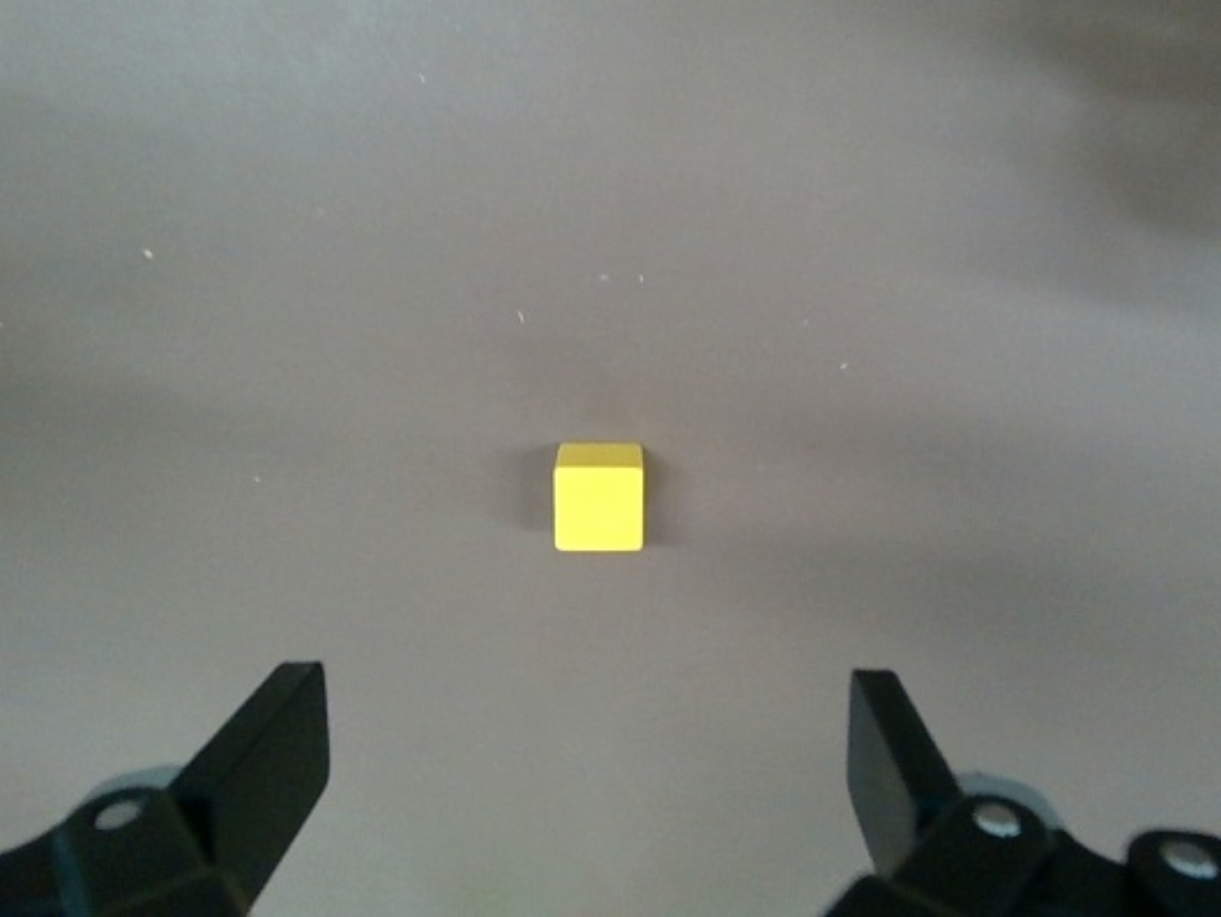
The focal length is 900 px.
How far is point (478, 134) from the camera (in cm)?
49.8
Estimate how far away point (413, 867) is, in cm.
60.8
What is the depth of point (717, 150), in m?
0.50
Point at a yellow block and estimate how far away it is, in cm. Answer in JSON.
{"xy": [595, 478], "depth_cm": 49.8}
